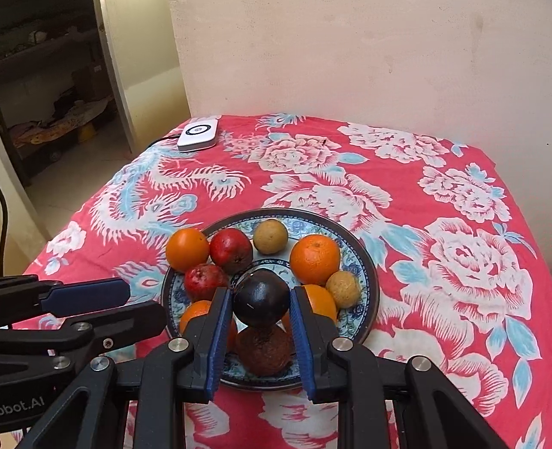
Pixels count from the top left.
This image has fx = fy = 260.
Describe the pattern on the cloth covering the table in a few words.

Large white flowers with pale blue leaves

What is the depth value of the spot at <261, 298>, in inches?

4.5

Give me the range from the camera to the patterned plate at <364, 281>. [inches]

6.7

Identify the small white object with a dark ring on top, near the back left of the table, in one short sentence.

It is a small white electronic-looking device with rounded corners.

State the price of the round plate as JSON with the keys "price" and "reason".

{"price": null, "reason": "The photo doesn't show what the plate cost, so I can't tell."}

